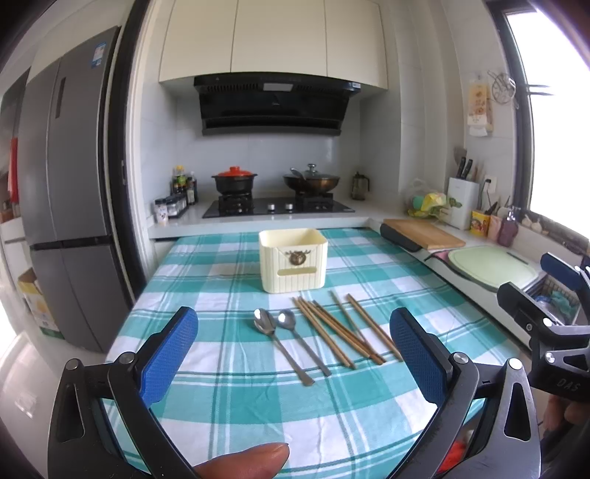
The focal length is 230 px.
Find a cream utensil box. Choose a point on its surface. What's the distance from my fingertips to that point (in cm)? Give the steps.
Where the fingertips would meet: pixel (292, 303), depth ≈ 13.1 cm
Cream utensil box: pixel (294, 257), depth ≈ 51.8 cm
Forward = object depth − fingertip depth = 51.8 − 13.1 = 38.7 cm
Right of the fingertips ≈ 0.3 cm
Down from the fingertips ≈ -0.5 cm
Distance = √(forward² + right² + down²) = √(38.7² + 0.3² + (-0.5)²) = 38.7 cm
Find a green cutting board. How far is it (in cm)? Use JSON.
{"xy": [484, 258], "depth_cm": 54.9}
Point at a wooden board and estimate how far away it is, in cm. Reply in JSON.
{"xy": [420, 231], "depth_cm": 76.9}
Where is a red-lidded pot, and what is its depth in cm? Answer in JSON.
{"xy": [236, 180], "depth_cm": 108.2}
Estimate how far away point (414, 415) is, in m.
0.224
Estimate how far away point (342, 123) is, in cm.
139.0
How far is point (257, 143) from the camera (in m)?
1.346
